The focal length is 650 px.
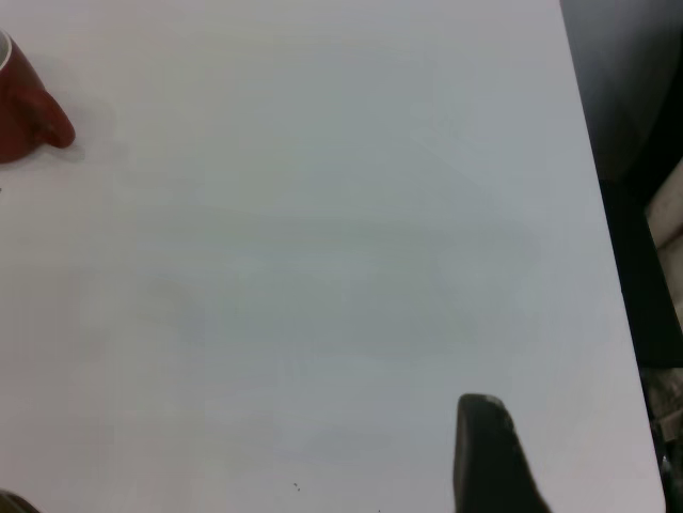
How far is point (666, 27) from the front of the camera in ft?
3.37

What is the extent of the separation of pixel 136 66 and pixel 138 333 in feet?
0.91

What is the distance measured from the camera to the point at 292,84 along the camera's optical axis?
0.62 m

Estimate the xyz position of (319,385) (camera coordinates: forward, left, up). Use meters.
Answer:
(0.482, 0.012, -0.091)

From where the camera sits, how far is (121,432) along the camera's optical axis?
46.1 cm

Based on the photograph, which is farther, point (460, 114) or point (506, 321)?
point (460, 114)

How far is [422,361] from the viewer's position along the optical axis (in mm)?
493

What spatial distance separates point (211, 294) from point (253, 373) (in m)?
0.07

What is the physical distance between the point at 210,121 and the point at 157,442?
292 mm

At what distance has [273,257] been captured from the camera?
1.747 feet

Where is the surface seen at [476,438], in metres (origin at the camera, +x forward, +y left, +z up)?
(0.105, -0.023, -0.029)

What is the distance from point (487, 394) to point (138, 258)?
29.4cm

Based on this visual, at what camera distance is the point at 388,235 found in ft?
1.79

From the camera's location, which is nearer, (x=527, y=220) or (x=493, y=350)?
(x=493, y=350)

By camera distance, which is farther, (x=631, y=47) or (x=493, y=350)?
(x=631, y=47)

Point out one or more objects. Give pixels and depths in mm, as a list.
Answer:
- red cup (27,102): 515 mm

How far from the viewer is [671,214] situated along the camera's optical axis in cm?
105.5

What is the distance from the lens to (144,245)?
1.749 feet
